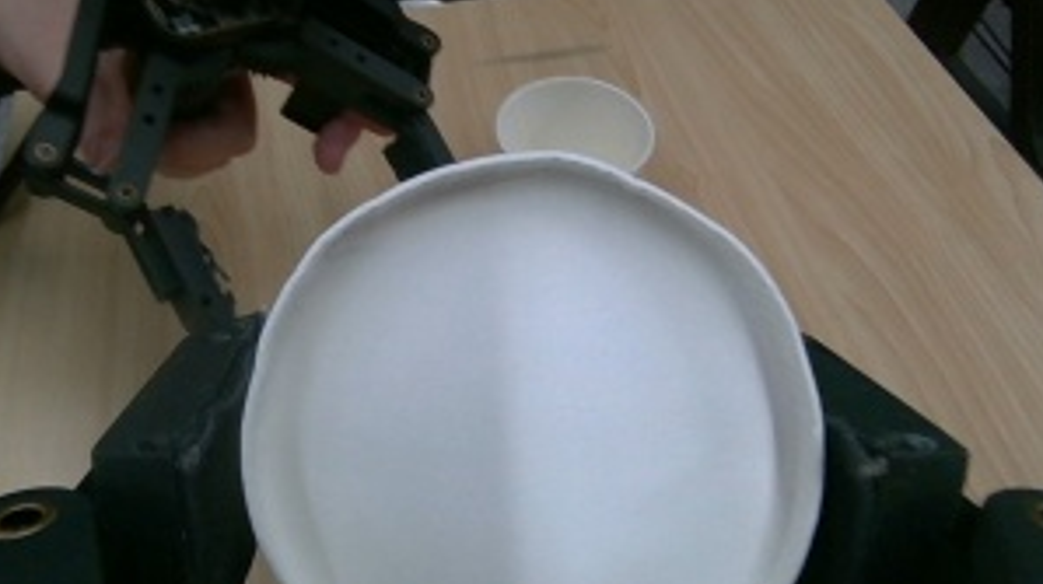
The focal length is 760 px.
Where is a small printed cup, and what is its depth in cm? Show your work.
Location: (568, 113)
Edge pixels: (503, 107), (651, 131)
Size in the image = √((651 − 503)² + (131 − 107)²) = 150 px
Real size ≈ 7.0 cm
Depth = focal length × real size ÷ size in the image = 760 × 7.0 ÷ 150 = 35.5 cm
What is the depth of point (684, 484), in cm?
7.6
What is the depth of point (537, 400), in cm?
7.7
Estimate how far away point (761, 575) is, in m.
0.074
